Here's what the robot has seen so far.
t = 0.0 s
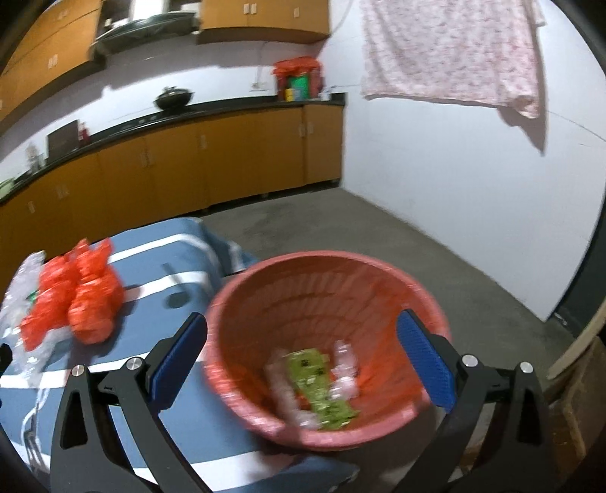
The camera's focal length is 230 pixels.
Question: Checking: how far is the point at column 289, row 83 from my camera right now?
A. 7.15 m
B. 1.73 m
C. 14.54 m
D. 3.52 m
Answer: B

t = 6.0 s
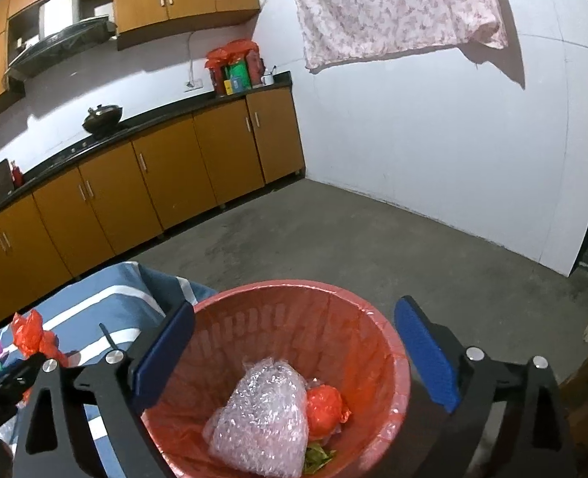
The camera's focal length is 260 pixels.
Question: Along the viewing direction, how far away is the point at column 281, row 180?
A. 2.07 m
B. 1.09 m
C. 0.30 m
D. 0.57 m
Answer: A

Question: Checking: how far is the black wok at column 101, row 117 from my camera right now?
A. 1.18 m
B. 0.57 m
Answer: A

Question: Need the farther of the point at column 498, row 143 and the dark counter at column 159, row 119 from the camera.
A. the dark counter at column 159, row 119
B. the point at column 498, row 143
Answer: A

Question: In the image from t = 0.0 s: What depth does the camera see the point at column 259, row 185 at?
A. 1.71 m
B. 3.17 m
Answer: A

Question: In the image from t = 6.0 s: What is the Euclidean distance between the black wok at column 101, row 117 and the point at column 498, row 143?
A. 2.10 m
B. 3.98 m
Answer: A

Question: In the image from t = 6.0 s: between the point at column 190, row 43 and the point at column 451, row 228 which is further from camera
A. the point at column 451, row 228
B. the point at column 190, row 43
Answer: B

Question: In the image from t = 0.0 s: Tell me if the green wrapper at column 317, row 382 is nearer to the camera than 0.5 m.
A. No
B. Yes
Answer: B

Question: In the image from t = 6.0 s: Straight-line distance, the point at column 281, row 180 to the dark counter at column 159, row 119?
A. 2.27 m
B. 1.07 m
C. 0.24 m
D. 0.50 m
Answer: B

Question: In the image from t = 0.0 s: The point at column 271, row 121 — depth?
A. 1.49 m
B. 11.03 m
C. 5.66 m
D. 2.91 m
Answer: A

